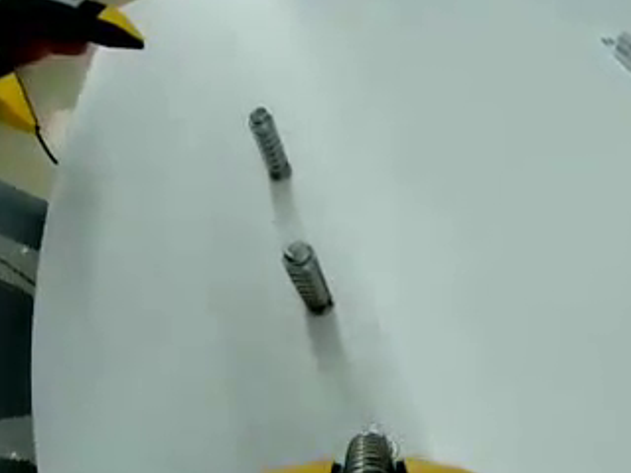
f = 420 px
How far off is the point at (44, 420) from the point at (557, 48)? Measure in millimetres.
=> Going straight from the point at (557, 48) to the point at (44, 420) covers 539 mm.
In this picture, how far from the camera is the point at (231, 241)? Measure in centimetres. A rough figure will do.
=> Along the camera's viewing axis, the point at (231, 241) is 27 cm out.
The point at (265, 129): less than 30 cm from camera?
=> Yes
